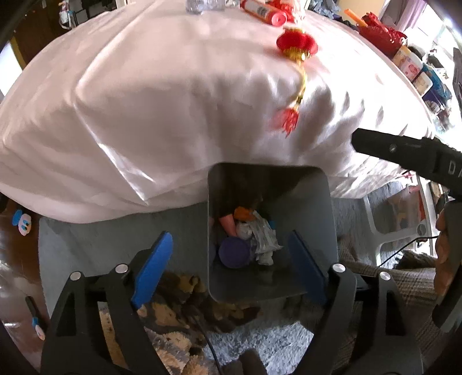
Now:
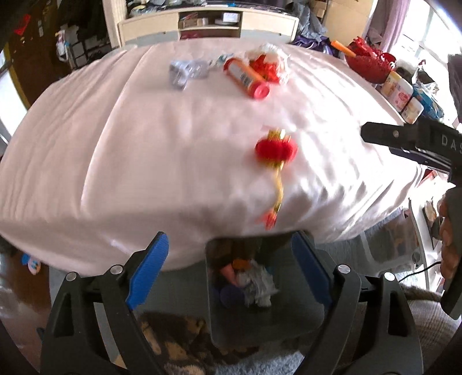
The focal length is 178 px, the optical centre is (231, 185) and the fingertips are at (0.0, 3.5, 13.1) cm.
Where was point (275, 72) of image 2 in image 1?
[290, 12]
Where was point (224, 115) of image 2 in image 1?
[242, 27]
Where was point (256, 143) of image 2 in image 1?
[277, 38]
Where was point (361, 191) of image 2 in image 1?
[380, 118]
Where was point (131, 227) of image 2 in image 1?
[129, 111]
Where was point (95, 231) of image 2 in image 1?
[86, 124]
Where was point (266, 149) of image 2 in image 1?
[288, 39]
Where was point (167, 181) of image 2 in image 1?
[181, 57]
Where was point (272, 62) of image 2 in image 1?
[288, 3]
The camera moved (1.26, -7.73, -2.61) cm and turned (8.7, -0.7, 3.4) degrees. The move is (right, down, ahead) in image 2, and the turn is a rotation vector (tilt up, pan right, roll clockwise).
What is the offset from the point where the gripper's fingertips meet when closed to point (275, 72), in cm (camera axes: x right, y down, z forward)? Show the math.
In image 1: (290, 12)
Lens distortion: too large to triangulate
Depth ≈ 23.3 cm
Right of the camera ≈ 6.8 cm
Down from the camera ≈ -17.8 cm
Offset = (right, down, depth) − fingertips = (6.8, -17.8, 23.3) − (0.0, 3.5, 13.1) = (6.8, -21.3, 10.2) cm
Would closing now pinch that exact spot? no
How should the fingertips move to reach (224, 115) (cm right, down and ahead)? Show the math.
In image 1: (242, 27)
Lens distortion: too large to triangulate
Depth ≈ 19.8 cm
Right of the camera ≈ -0.8 cm
Down from the camera ≈ -8.3 cm
Offset = (right, down, depth) − fingertips = (-0.8, -8.3, 19.8) − (0.0, 3.5, 13.1) = (-0.8, -11.8, 6.7) cm
Would closing now pinch that exact spot? no
